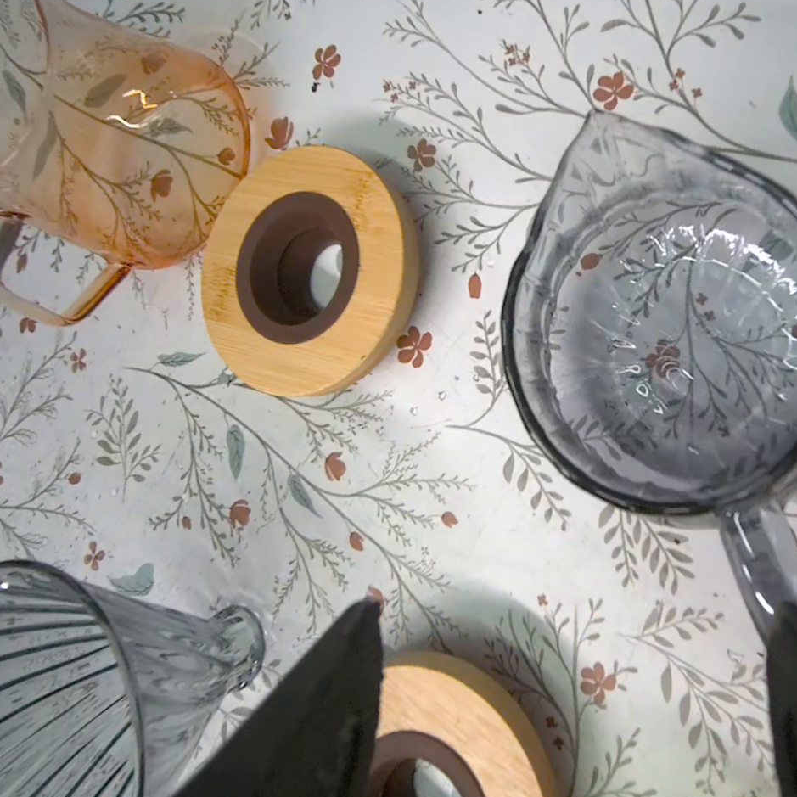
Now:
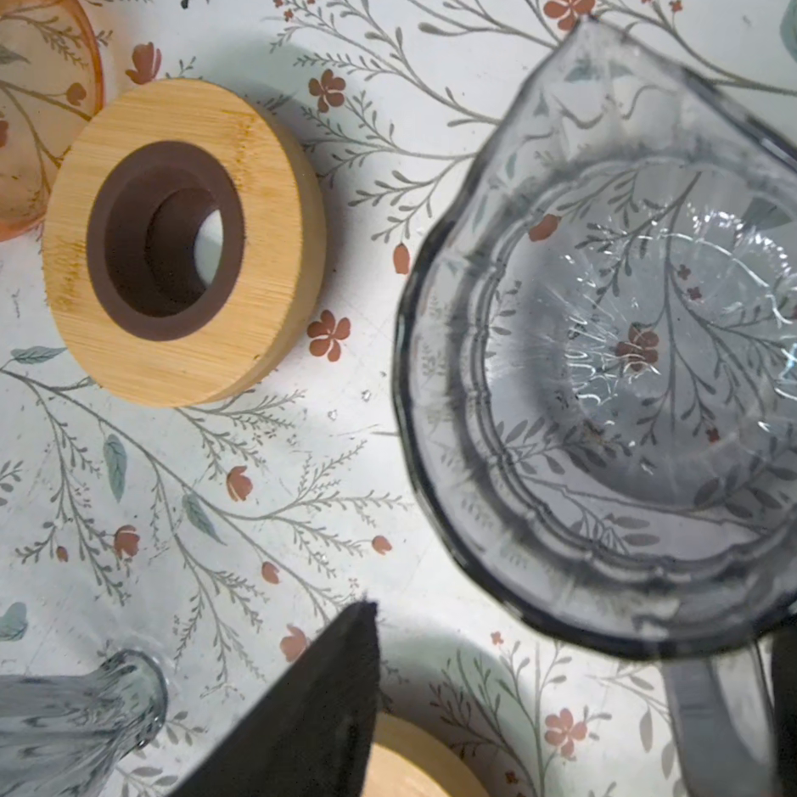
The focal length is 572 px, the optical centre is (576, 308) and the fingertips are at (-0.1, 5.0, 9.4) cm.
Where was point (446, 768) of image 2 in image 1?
[500, 701]
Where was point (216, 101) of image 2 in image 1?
[342, 162]
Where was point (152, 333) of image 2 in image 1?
[283, 338]
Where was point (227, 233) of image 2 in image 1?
[345, 262]
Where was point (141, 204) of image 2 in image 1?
[277, 241]
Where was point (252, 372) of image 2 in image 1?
[354, 372]
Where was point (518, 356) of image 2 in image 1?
[569, 362]
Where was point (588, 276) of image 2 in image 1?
[623, 302]
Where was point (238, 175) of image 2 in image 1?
[357, 217]
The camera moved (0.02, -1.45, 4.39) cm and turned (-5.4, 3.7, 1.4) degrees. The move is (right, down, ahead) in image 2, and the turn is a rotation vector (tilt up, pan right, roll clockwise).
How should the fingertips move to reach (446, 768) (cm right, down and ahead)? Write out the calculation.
Match in image 1: (500, 701)
Lens distortion: small
With the camera's turn undone = (500, 701) rotated by (5.4, -3.7, -1.4) degrees = (476, 632)
Disparity in y = 632 − 768 = -136 px
Pixels from centre = 632 − 308 = 324 px
Depth = (focal length × move down − pixels from centre × move ahead) ÷ disparity = (572 × (-1.45) − 324 × 4.39) ÷ (-136) = (-829.4 − 1422.36) ÷ (-136) = -2251.76 ÷ (-136) = 16.6 cm
Right of the camera ≈ -3.7 cm
Down from the camera ≈ 12.6 cm
From the fingertips = (right, down, depth) − fingertips = (-3.7, 12.6, 16.6) − (-0.1, 5.0, 9.4) = (-3.6, 7.6, 7.2) cm
Between the fingers? no
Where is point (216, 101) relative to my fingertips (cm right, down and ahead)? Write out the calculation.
Match in image 1: (342, 162)
Lens distortion: small
With the camera's turn undone = (342, 162) rotated by (5.4, -3.7, -1.4) degrees = (285, 104)
Disparity in x = 285 − 216 = 69 px
Pixels from centre = 285 − 576 = -291 px
Depth = (focal length × move right − pixels from centre × move ahead) ÷ disparity = (572 × 0.02 − (-291) × 4.39) ÷ 69 = (11.44 − (-1277.49)) ÷ 69 = 1288.93 ÷ 69 = 18.7 cm
Right of the camera ≈ -11.8 cm
Down from the camera ≈ -6.3 cm
From the fingertips = (right, down, depth) − fingertips = (-11.8, -6.3, 18.7) − (-0.1, 5.0, 9.4) = (-11.7, -11.3, 9.3) cm
Between the fingers? no
